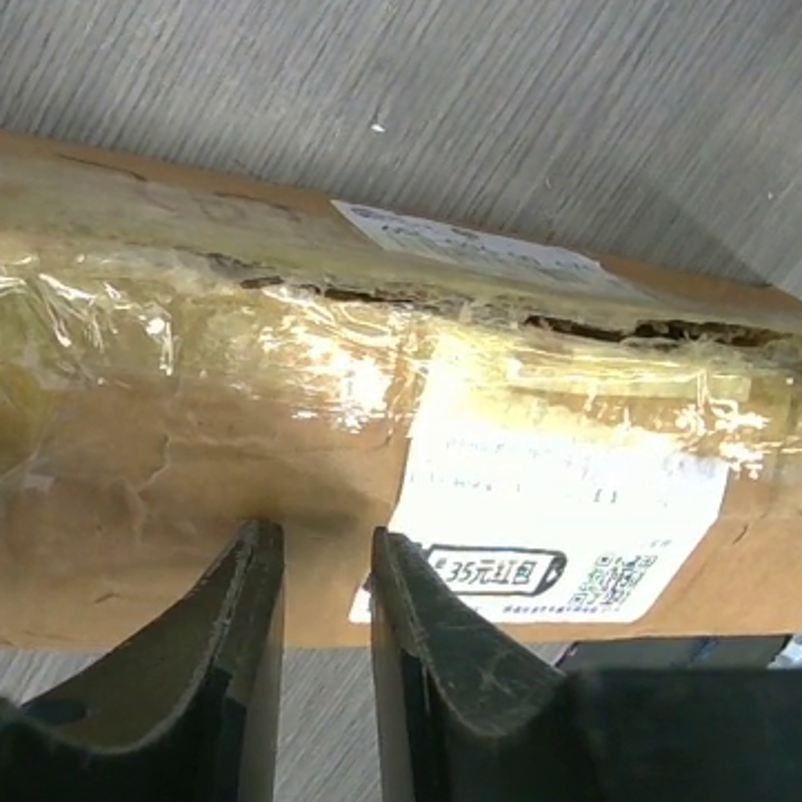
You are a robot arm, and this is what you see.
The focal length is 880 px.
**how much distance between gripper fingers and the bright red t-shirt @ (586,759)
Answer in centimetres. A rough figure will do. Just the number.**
Bright red t-shirt not found.

